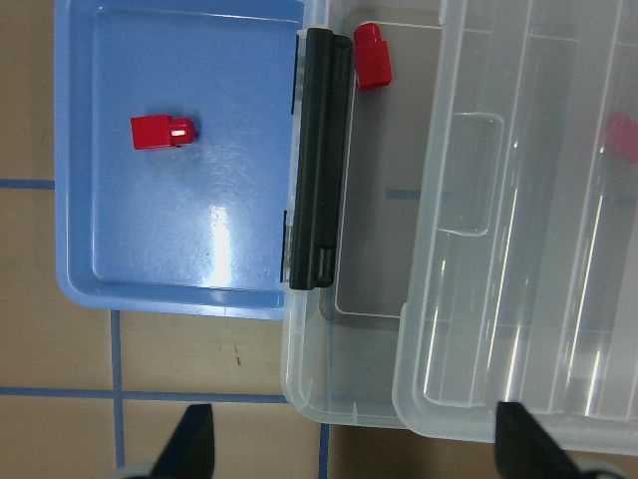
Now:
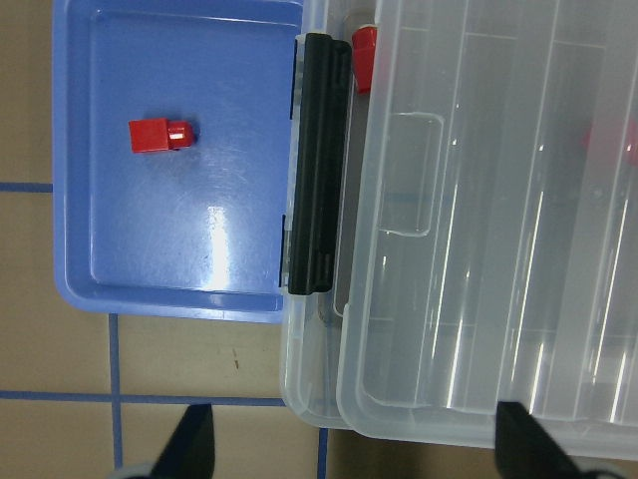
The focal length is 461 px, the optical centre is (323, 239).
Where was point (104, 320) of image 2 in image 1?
[106, 317]
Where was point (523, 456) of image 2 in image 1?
on the gripper
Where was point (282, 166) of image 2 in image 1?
[284, 163]
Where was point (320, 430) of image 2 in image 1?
[322, 426]
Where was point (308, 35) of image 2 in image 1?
[309, 30]
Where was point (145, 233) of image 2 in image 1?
[146, 229]
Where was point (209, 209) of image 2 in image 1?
[211, 205]
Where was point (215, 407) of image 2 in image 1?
[216, 405]
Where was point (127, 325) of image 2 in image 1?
[128, 322]
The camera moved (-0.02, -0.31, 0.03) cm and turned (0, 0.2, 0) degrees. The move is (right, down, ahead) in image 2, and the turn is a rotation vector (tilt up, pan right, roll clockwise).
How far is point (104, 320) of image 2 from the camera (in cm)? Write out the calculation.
Same point in image 1: (106, 317)
Lens distortion: small
With the camera's turn undone = (106, 317) rotated by (0, -0.2, 0) degrees = (104, 317)
Disparity in y = 317 - 320 = -3 px, too small to triangulate
Estimated depth ≈ 51.3 cm
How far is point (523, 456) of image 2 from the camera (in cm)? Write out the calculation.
Same point in image 1: it moves with the camera, so can't triangulate
Estimated depth ≈ 12.5 cm
